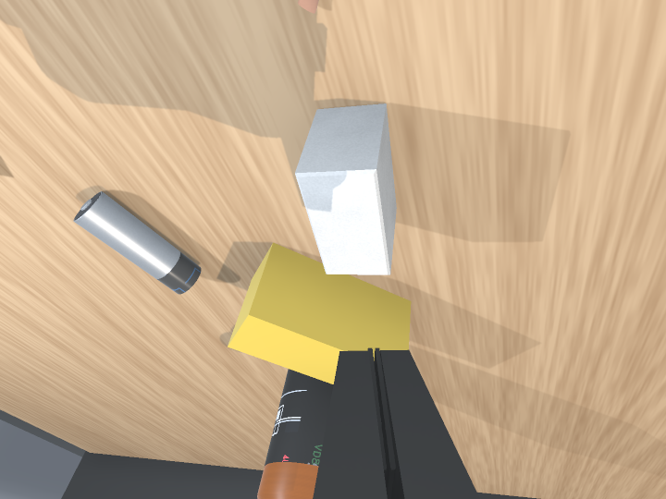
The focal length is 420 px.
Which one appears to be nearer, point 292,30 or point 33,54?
point 292,30

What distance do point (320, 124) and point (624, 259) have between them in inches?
6.33

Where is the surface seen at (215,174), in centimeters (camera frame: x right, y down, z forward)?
(-5.7, -3.7, 20.6)

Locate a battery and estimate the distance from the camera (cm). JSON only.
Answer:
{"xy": [137, 242], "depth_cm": 23.1}

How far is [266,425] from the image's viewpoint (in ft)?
1.595

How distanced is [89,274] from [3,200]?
7.1cm

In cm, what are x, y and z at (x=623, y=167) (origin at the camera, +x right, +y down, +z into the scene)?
(11.5, -3.2, 16.8)

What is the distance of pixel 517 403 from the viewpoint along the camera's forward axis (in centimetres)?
34.0

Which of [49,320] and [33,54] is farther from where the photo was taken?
[49,320]

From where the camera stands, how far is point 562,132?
161 mm

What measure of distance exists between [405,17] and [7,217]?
0.261 m

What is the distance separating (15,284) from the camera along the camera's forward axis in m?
0.325

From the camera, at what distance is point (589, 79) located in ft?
0.476

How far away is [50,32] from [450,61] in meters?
0.152

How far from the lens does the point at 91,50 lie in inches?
6.57

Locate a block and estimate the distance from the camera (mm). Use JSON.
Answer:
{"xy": [350, 188], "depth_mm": 143}

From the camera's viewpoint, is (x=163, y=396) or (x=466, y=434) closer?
(x=466, y=434)

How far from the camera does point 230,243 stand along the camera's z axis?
9.63 inches

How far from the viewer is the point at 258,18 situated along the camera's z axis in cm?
14.7
